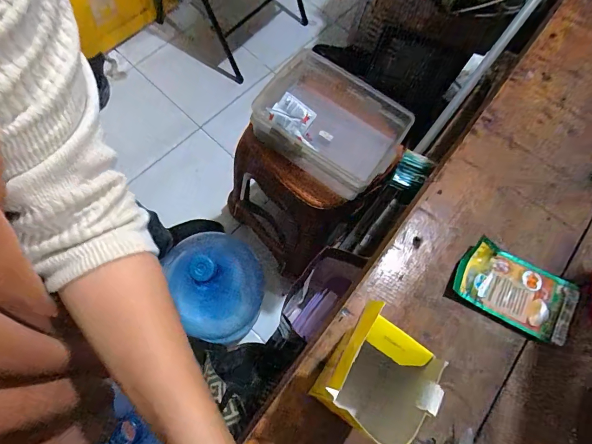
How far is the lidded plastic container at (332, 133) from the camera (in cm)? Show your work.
Edges: (268, 81), (390, 164)
True size ≈ 30.7 cm
Size in the image = √((390 − 268)² + (164 − 81)²) = 148 px
Focal length ≈ 360 px
Depth = focal length × true size / size in the image = 360 × 30.7 / 148 = 74.7 cm
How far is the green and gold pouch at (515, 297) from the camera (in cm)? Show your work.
Edges: (458, 261), (572, 321)
True size ≈ 11.4 cm
Size in the image = √((572 − 458)² + (321 − 261)²) = 129 px
Depth = focal length × true size / size in the image = 360 × 11.4 / 129 = 31.8 cm
